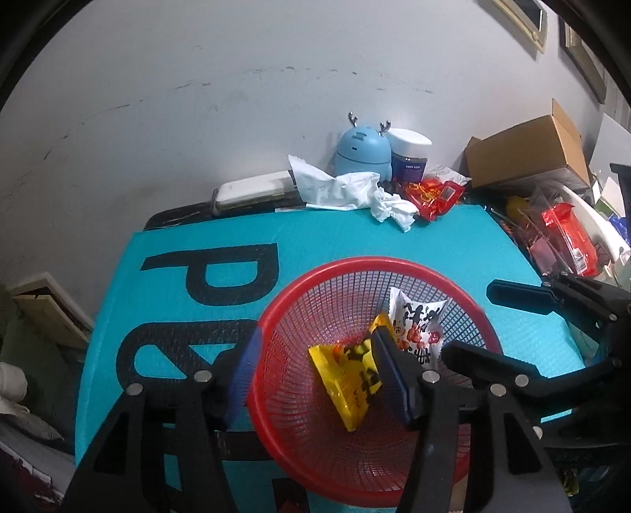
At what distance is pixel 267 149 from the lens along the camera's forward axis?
0.335m

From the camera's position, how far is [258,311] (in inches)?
8.62

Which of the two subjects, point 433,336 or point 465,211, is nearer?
point 433,336

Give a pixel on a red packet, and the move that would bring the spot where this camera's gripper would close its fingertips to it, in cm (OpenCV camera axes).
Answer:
(434, 193), offset (18.8, -14.9, 20.4)

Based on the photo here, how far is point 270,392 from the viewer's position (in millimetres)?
132

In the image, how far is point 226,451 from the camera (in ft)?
0.434

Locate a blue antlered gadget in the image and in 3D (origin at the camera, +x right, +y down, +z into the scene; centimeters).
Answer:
(363, 154), at (6.7, -15.3, 30.2)

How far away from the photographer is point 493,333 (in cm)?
14.3

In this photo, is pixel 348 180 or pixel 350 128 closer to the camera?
pixel 348 180

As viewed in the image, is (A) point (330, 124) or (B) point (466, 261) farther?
(A) point (330, 124)

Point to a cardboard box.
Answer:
(525,150)

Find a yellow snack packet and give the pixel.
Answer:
(347, 379)

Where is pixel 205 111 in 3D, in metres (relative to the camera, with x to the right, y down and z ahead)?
(-0.155, -0.220, 0.267)

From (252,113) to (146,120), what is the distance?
0.544ft

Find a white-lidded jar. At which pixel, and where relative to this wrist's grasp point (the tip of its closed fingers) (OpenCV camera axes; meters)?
[408,158], offset (0.145, -0.201, 0.195)

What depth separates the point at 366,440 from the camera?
139 mm

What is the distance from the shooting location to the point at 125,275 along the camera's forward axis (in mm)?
235

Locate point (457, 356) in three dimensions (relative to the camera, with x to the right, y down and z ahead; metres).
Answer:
(0.071, 0.044, 0.099)

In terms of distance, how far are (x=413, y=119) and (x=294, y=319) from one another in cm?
38.1

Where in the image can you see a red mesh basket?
(300, 284)

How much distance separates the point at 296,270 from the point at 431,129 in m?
0.357

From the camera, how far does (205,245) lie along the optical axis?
27.4cm

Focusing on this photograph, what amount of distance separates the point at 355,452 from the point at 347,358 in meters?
0.071
